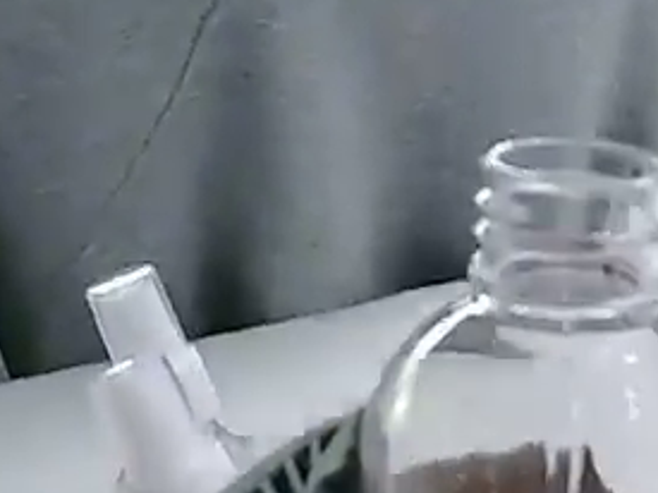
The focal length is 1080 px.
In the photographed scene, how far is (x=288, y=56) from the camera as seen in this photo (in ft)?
1.767

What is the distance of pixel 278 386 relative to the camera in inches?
20.11

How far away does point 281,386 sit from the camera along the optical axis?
510mm

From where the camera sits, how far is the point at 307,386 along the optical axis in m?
0.506

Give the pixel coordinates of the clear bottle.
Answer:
(556, 422)

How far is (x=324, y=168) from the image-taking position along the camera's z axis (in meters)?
0.566

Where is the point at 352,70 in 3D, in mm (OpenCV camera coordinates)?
(12, -89, 547)

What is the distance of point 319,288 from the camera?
0.586 m

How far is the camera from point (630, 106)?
59.0 centimetres

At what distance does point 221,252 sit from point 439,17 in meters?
0.168

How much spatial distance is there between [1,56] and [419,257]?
0.762 feet

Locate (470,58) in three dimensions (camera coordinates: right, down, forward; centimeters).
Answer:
(7.3, -9.8, 55.6)

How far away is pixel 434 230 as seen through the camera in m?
0.597

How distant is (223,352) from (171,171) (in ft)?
0.314

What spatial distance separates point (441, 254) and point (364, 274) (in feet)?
0.148
